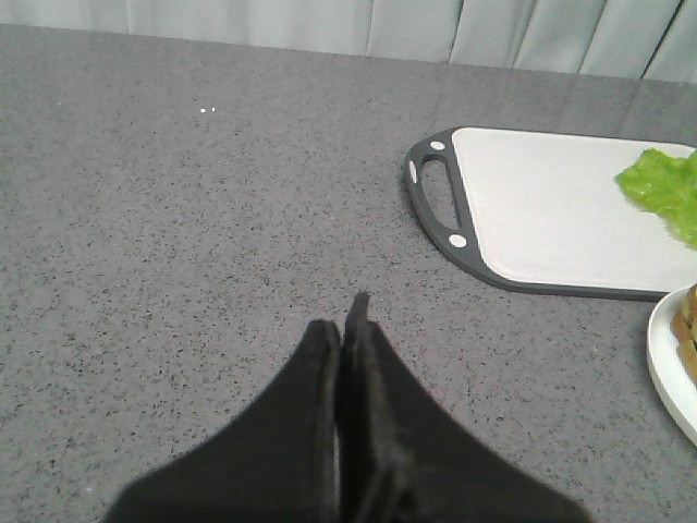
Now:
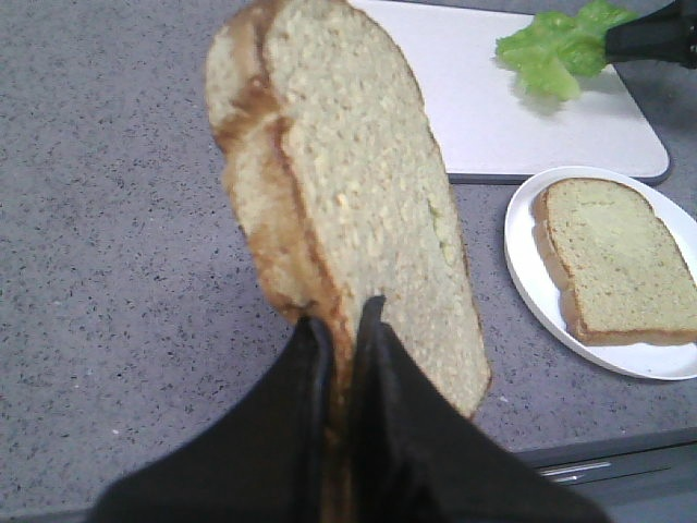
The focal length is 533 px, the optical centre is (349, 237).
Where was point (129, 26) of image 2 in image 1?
[278, 152]
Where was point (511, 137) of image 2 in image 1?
[641, 254]
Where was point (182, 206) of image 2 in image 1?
[318, 303]
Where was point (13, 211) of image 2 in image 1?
[177, 301]
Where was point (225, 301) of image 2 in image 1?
hidden
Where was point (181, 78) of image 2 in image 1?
[320, 194]
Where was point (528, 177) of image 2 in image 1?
[665, 294]
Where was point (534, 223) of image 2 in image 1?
[678, 343]
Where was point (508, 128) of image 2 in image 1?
[636, 245]
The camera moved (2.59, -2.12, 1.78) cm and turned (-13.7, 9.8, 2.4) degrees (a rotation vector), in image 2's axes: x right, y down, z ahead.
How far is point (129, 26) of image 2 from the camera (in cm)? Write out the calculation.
Same point in image 1: (278, 152)
Lens distortion: small
Without the rotation = (278, 152) rotated by (13.7, -9.8, -2.4) degrees = (166, 12)
Parallax in x = 166 − 129 = 37 px
Pixels from centre = 166 − 349 = -183 px
Depth = (focal length × move right − pixels from centre × move ahead) ÷ parallax = (533 × 2.59 − (-183) × 1.78) ÷ 37 = (1380.47 − (-325.74)) ÷ 37 = 1706.21 ÷ 37 = 46.1 cm
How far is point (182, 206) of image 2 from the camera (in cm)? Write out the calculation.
Same point in image 1: (318, 303)
Lens distortion: small
Without the rotation = (318, 303) rotated by (13.7, -9.8, -2.4) degrees = (225, 178)
Parallax in x = 225 − 182 = 43 px
Pixels from centre = 225 − 349 = -124 px
Depth = (focal length × move right − pixels from centre × move ahead) ÷ parallax = (533 × 2.59 − (-124) × 1.78) ÷ 43 = (1380.47 − (-220.72)) ÷ 43 = 1601.19 ÷ 43 = 37.2 cm
